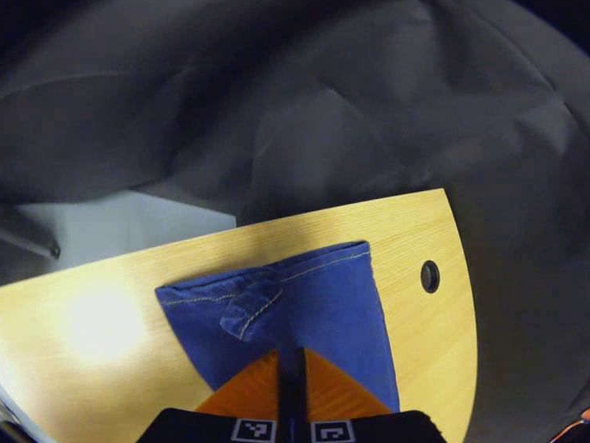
Query: Where along the depth axis is the spot at (102, 218), counting from the camera?
Result: Approximately 33.4in.
Query: Where along the depth axis is the spot at (432, 82), counting from the camera?
Result: Approximately 14.6in.
Query: Where along the depth axis is the spot at (248, 213), counting from the camera?
Result: Approximately 38.4in.
Query: Where along the depth axis is the spot at (345, 73), counting from the camera?
Result: Approximately 17.5in.
Query: Where along the depth axis is the spot at (125, 309), counting from the camera?
Result: Approximately 7.2in.
Query: Where along the depth axis is the spot at (363, 119), counting from the camera?
Result: Approximately 20.2in.
Query: Report the depth value at the spot at (94, 276).
Result: I'd estimate 7.0in.
